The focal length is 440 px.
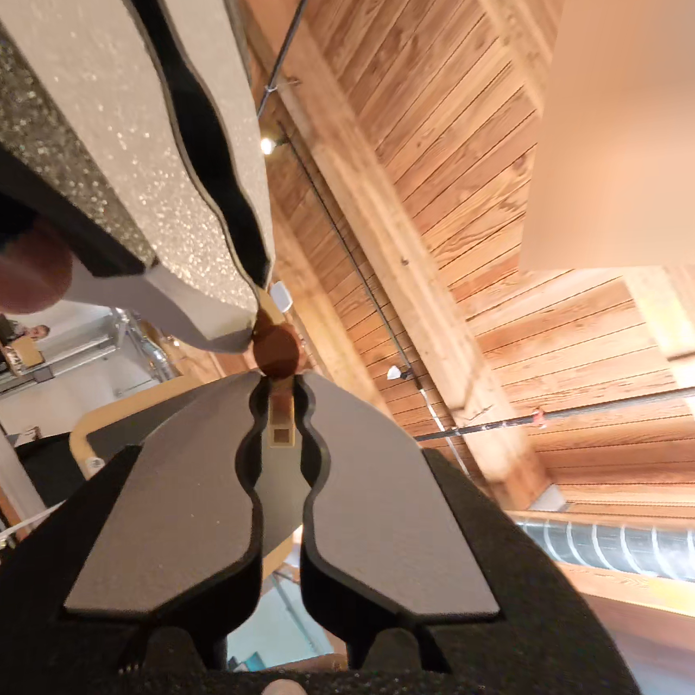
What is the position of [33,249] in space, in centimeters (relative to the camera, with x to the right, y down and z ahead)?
(-5.9, -1.8, 7.6)

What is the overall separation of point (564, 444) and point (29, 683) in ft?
10.916

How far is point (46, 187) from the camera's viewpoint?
57 millimetres

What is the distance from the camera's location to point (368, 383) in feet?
13.553

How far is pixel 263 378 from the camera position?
0.117m

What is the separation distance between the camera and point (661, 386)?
97.57 inches

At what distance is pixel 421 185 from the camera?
10.021 ft

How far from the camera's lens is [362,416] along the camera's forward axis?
10.6 centimetres

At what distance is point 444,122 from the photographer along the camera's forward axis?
9.185 feet

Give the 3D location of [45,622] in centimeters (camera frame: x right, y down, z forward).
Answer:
(-4.2, 3.8, 5.1)

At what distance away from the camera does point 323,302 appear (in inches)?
163.73

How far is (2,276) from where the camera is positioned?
75 millimetres

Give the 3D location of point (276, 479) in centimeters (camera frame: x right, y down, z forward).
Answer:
(-12.5, 23.1, 71.4)
